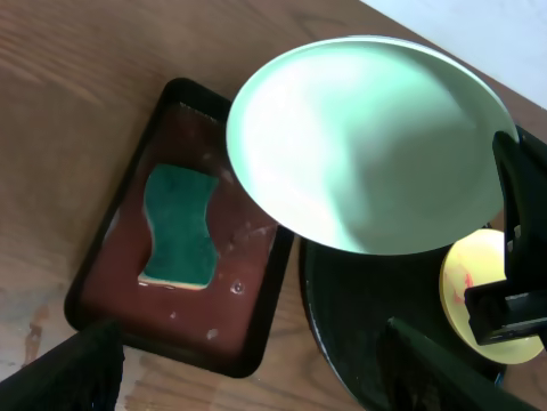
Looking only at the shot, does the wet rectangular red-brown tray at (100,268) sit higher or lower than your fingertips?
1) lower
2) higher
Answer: 2)
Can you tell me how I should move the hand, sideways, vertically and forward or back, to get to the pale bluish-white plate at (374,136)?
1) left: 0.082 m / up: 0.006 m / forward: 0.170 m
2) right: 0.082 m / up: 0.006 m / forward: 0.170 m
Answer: 2)
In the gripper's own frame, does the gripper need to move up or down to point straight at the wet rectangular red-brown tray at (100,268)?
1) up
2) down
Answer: 2)
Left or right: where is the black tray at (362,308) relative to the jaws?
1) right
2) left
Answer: 1)
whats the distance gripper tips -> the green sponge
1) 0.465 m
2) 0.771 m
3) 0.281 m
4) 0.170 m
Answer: 3)
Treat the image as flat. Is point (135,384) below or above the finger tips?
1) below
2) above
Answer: 1)
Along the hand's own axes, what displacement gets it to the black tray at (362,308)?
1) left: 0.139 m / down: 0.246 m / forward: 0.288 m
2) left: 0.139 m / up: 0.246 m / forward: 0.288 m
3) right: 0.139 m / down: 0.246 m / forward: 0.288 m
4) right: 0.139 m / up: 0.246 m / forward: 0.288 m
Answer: 3)
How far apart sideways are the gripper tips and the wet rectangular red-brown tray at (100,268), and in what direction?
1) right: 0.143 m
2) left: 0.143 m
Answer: 2)
